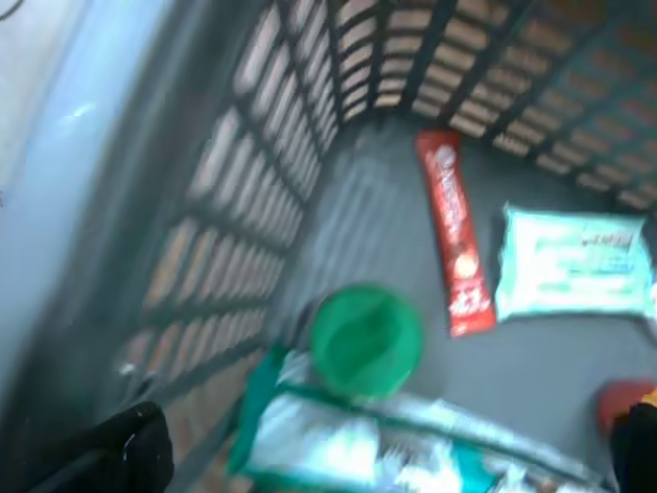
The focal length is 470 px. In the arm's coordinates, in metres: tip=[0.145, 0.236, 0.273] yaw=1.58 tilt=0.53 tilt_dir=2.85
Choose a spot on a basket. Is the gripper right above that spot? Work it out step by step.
Basket: at (218, 196)
Where the gripper would land: (342, 335)
Gap right in the picture ≈ -0.050 m
Gap up in the picture ≈ 0.059 m
Picture right, in the arm's axes = (cos(yaw), sin(yaw)) = (cos(1.58), sin(1.58)) = (-0.009, 1.000)
Picture up, in the arm's axes = (-sin(yaw), cos(yaw)) = (-1.000, -0.009)
Move = gap right · picture right + gap up · picture up = -0.050 · (-0.009, 1.000) + 0.059 · (-1.000, -0.009) = (-0.059, -0.051) m
New position = tip + move = (0.145, 0.236) + (-0.059, -0.051) = (0.086, 0.185) m
Length of the move = √((-0.059)² + (-0.051)²) = 0.078 m
Lined up (within 0.02 m)? 0.078 ≥ 0.02, so no
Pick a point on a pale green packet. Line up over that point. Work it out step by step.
Pale green packet: at (576, 261)
Where the gripper would land: (342, 335)
Gap right in the picture ≈ 0.179 m
Gap up in the picture ≈ 0.047 m
Picture right, in the arm's axes = (cos(yaw), sin(yaw)) = (cos(1.58), sin(1.58)) = (-0.009, 1.000)
Picture up, in the arm's axes = (-sin(yaw), cos(yaw)) = (-1.000, -0.009)
Move = gap right · picture right + gap up · picture up = 0.179 · (-0.009, 1.000) + 0.047 · (-1.000, -0.009) = (-0.049, 0.179) m
New position = tip + move = (0.145, 0.236) + (-0.049, 0.179) = (0.096, 0.415) m
Length of the move = √((-0.049)² + 0.179²) = 0.186 m
Already lined up (within 0.02 m)? 0.186 ≥ 0.02, so no
